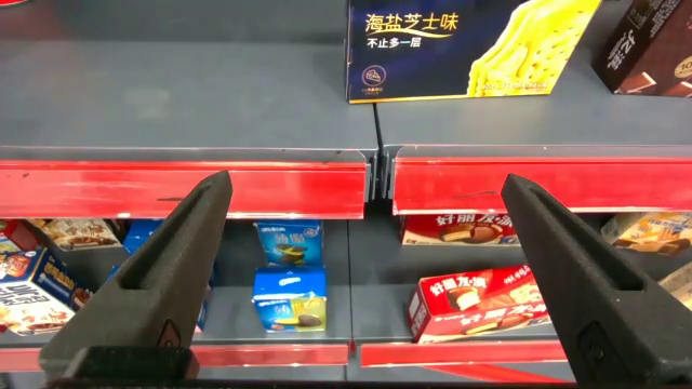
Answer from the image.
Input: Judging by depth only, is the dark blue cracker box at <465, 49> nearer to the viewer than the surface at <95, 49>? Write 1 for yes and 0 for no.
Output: 1
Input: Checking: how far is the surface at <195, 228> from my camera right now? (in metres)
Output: Approx. 0.094 m.
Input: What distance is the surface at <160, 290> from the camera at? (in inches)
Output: Approx. 3.0 in.
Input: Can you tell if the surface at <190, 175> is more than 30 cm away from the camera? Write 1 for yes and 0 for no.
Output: 0
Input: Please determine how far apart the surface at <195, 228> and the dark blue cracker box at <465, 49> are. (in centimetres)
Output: Approx. 21.2 cm.
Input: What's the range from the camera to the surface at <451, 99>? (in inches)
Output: Approx. 10.3 in.
